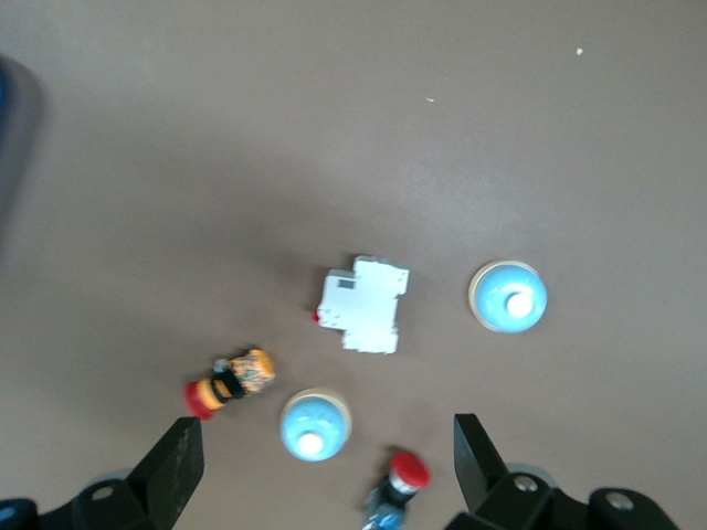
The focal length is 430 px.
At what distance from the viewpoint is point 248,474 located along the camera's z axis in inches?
16.77

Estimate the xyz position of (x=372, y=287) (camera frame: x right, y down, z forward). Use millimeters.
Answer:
(14, 17, 355)

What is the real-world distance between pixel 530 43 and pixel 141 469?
1.288ft

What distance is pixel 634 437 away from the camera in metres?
0.405

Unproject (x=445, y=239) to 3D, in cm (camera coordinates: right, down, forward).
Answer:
(8.0, -2.5, 38.1)

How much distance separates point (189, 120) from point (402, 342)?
274 mm

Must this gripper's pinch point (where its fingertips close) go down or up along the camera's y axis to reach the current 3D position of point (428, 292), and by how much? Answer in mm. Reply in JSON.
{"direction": "up", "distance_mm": 37}

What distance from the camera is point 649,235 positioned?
0.373 meters

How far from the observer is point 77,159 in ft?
1.239

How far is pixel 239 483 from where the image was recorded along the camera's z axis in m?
0.428

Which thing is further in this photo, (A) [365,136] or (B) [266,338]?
(B) [266,338]

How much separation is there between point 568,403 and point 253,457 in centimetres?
31.0

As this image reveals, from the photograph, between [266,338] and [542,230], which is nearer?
[542,230]

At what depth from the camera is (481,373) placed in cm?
40.0

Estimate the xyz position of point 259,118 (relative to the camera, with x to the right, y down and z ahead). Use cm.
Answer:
(-8.4, -12.8, 36.7)

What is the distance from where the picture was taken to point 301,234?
0.384 meters

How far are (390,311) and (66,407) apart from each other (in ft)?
1.107

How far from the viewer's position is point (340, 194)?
0.377m

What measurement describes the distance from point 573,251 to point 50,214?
47.5 centimetres

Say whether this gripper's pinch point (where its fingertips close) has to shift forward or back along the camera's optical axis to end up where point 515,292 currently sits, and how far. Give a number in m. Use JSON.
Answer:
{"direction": "forward", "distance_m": 0.186}

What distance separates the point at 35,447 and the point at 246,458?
0.215 metres

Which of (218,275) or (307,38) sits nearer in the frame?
(307,38)

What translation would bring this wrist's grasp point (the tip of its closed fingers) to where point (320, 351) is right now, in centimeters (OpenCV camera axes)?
(-2.2, 2.0, 23.8)

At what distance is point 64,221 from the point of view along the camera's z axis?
15.26 inches

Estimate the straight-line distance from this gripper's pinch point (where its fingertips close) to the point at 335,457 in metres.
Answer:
0.287
